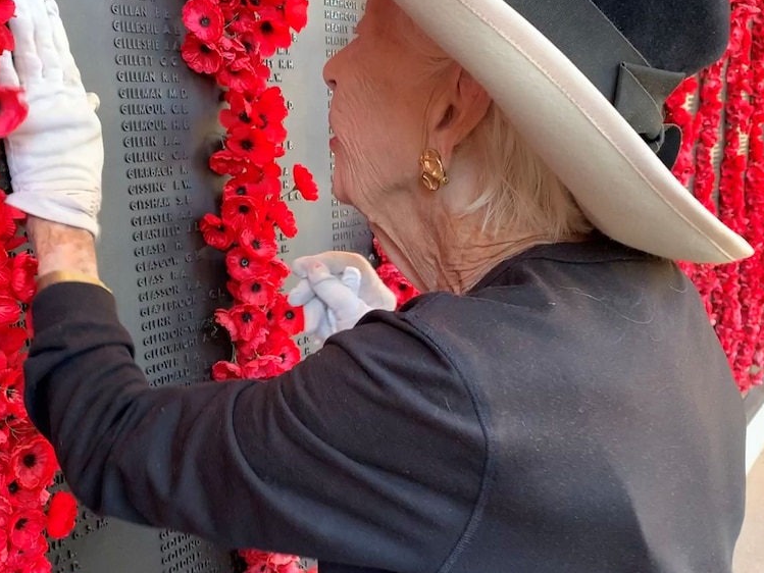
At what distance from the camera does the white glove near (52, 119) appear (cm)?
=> 97.0 centimeters
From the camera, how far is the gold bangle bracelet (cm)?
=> 94.9 centimeters
